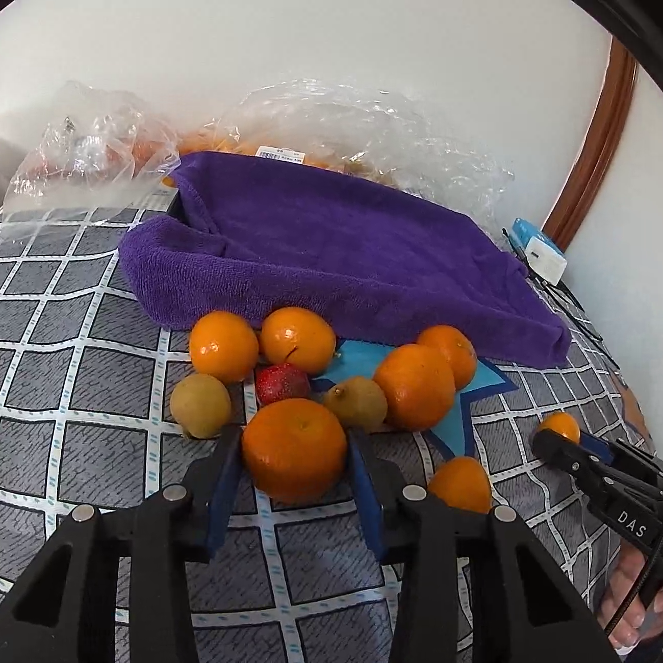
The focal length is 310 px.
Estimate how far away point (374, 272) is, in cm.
22.5
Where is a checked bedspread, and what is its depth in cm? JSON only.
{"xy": [44, 366], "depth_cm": 11.7}
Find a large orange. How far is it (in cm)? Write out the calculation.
Position in the image: (294, 449)
Edges: (246, 467), (345, 434)
Size in the image = sqrt((345 - 246)^2 + (467 - 434)^2) = 104 px
True size ≈ 3.6 cm
Depth = focal length * true size / size in the image = 310 * 3.6 / 104 = 10.7 cm
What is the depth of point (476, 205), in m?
0.396
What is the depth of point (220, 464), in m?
0.089
